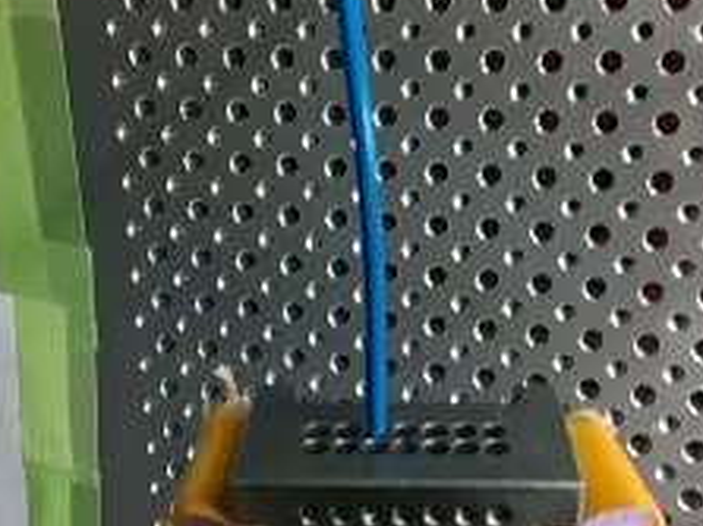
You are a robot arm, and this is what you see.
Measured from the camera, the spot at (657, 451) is 35.4 cm away.
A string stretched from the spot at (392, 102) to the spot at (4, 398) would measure 23.8 cm.
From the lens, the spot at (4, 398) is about 45.2 cm away.
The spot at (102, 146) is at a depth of 39.7 cm.
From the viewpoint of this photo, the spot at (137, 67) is 38.2 cm away.
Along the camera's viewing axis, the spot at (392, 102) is 35.2 cm out.
